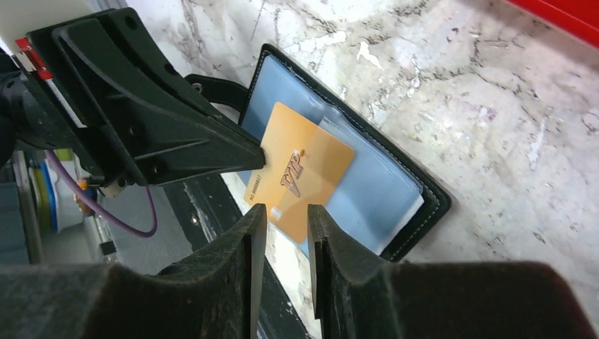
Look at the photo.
Query: Find the distance between the point at 220,72 and the sleeve at 376,189.
Result: about 7.0 in
Query: quick q: the sleeve at 376,189 under 9 in from the cam? Yes or no?
Result: yes
Query: Tell me the distance from the viewpoint to the point at 220,72.
Result: about 10.4 in
Query: Ranking the point at 159,158 and the point at 563,177 by distance from the camera, which comes out farther?
Result: the point at 159,158
Query: Compute the depth of the point at 349,209 in camera coordinates.
Result: about 6.8 in
